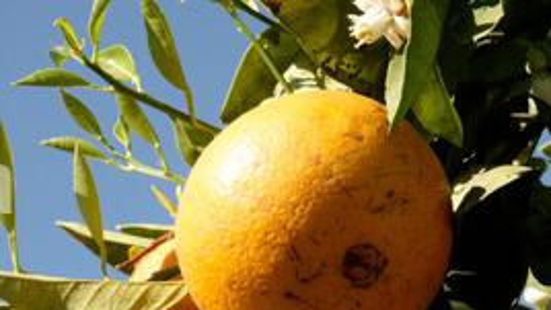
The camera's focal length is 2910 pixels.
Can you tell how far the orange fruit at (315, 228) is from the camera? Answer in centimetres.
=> around 81.5 centimeters
